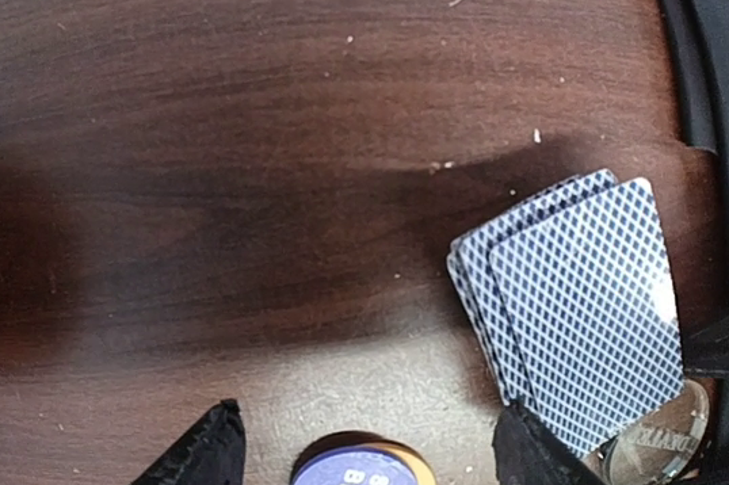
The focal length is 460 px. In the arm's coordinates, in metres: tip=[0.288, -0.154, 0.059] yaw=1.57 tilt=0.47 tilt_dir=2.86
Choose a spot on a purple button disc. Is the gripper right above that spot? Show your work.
Purple button disc: at (359, 477)
Going straight down, the gripper lands at: (350, 358)
Gap right in the image ≈ 0.002 m
Gap up in the image ≈ -0.043 m
Image right, in the arm's axes = (cos(yaw), sin(yaw)) = (cos(1.57), sin(1.57)) = (0.001, 1.000)
Image up, in the arm's axes = (-sin(yaw), cos(yaw)) = (-1.000, 0.001)
Move = gap right × image right + gap up × image up = 0.002 × (0.001, 1.000) + (-0.043) × (-1.000, 0.001) = (0.043, 0.002) m
Target = tip + move = (0.288, -0.154) + (0.043, 0.002) = (0.331, -0.152) m
Distance to move = √(0.043² + 0.002²) = 0.043 m
Lined up (within 0.02 m)? 0.043 ≥ 0.02, so no
